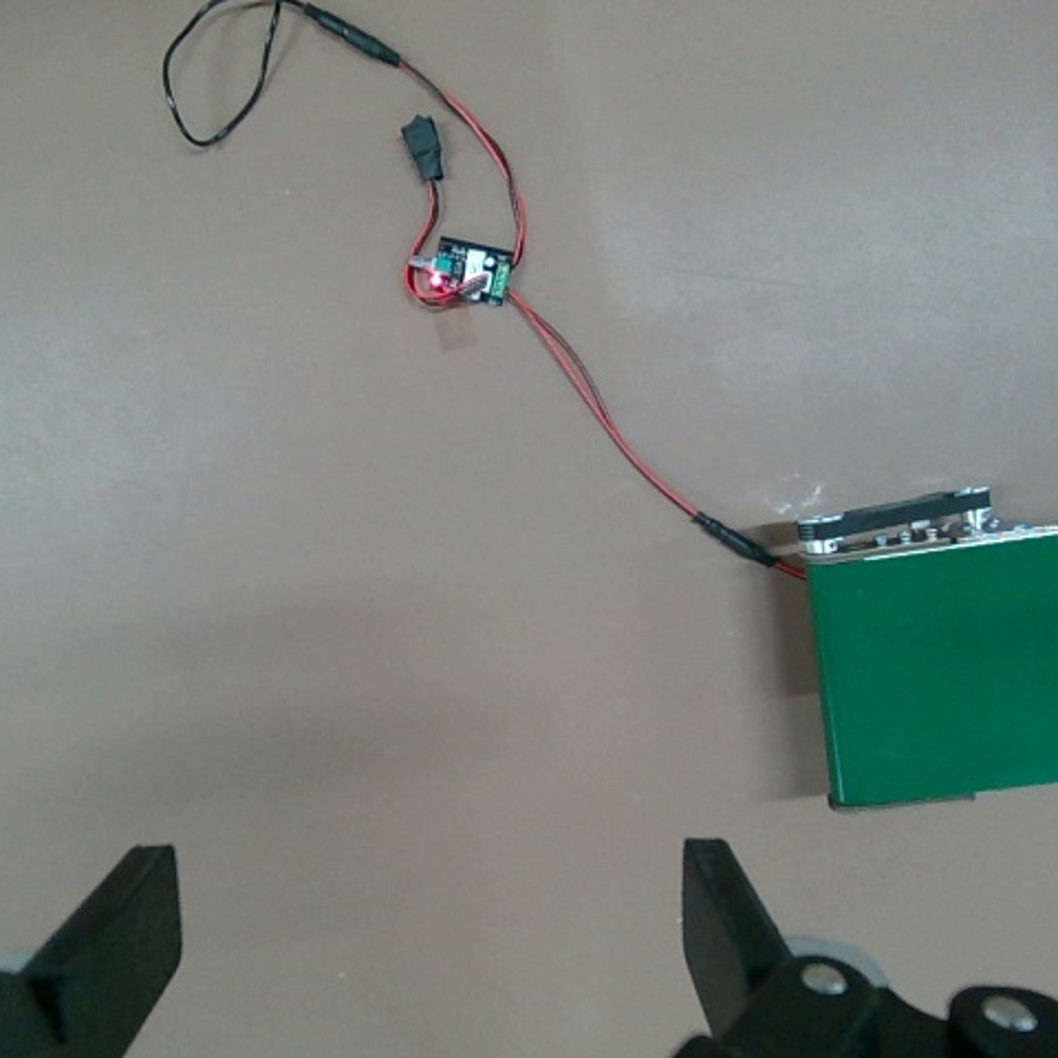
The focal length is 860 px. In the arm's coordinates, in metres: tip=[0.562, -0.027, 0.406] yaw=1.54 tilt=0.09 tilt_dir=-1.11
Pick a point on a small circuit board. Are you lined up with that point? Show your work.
Small circuit board: at (474, 270)
Going straight down, the gripper lands at: (525, 550)
Gap right in the picture ≈ -0.031 m
Gap up in the picture ≈ 0.181 m
Picture right, in the arm's axes = (cos(yaw), sin(yaw)) = (cos(1.54), sin(1.54)) = (0.031, 1.000)
Picture up, in the arm's axes = (-sin(yaw), cos(yaw)) = (-1.000, 0.031)
Move = gap right × picture right + gap up × picture up = -0.031 × (0.031, 1.000) + 0.181 × (-1.000, 0.031) = (-0.182, -0.025) m
New position = tip + move = (0.562, -0.027) + (-0.182, -0.025) = (0.380, -0.052) m
Length of the move = √((-0.182)² + (-0.025)²) = 0.184 m
Lined up (within 0.02 m)? 0.184 ≥ 0.02, so no
